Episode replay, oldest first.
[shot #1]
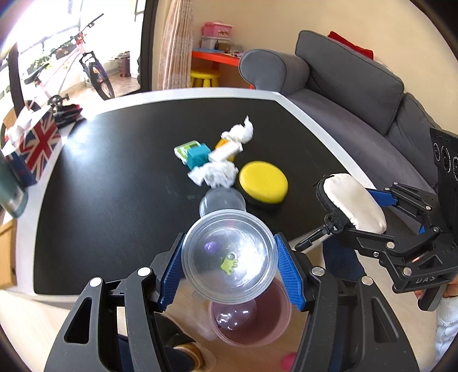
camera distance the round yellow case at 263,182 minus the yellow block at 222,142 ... -1.9 in
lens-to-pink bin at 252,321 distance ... 19.3 in
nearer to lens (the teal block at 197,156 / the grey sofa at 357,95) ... the teal block
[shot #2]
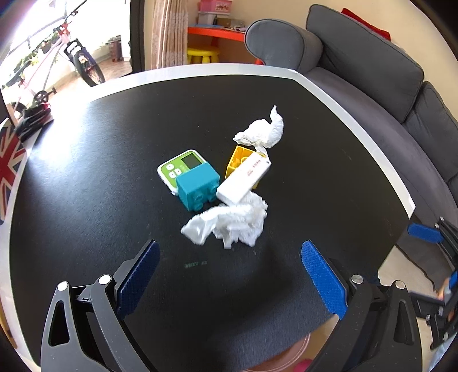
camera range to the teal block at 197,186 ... 5.2 in
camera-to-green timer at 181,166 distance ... 6.7 in
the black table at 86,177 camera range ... 6.0 in
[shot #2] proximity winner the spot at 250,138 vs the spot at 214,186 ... the spot at 214,186
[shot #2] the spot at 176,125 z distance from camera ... 8.4 in
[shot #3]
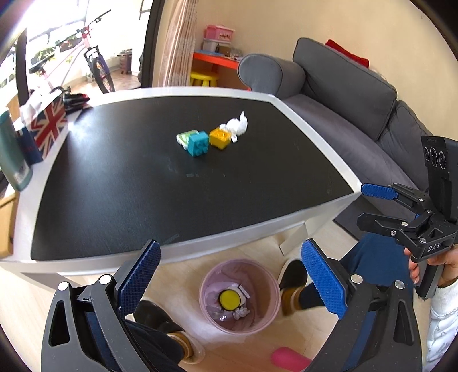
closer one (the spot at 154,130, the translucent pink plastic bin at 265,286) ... the spot at 154,130
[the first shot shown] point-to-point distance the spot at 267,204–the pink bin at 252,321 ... 19.6 in
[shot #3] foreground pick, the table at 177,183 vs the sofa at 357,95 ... the table
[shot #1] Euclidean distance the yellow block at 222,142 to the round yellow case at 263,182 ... 4.1 in
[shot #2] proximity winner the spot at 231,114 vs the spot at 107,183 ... the spot at 107,183
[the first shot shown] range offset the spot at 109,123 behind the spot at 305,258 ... 9.2 in
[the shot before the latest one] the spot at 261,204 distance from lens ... 5.8 in
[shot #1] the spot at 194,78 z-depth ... 48.7 in
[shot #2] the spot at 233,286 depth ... 5.0 in
